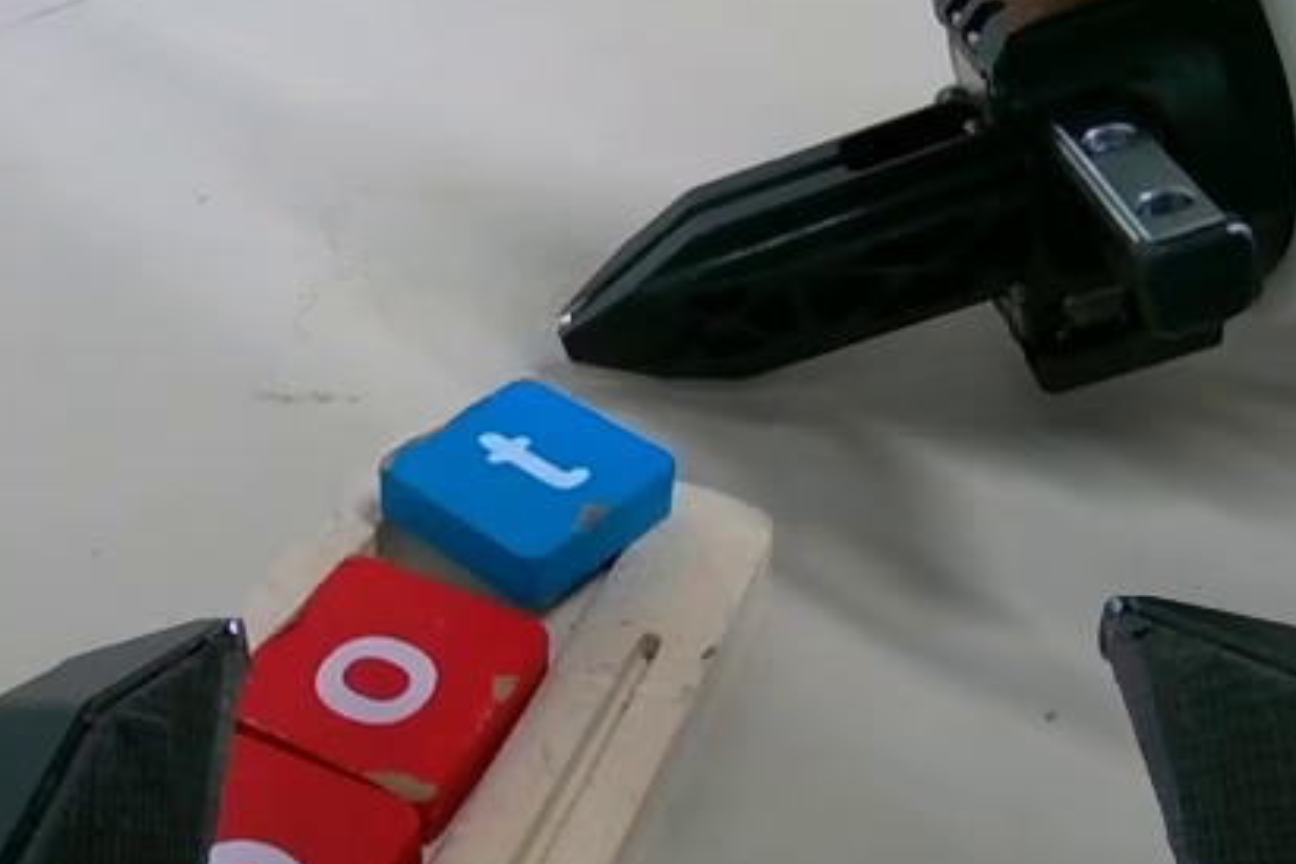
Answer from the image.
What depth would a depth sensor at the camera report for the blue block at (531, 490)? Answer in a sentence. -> The camera is 17.7 cm from the blue block at (531, 490).
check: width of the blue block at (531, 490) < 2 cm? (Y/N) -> N
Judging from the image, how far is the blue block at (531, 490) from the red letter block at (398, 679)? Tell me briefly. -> roughly 3.6 cm
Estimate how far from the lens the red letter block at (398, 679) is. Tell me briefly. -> Roughly 15.7 cm.
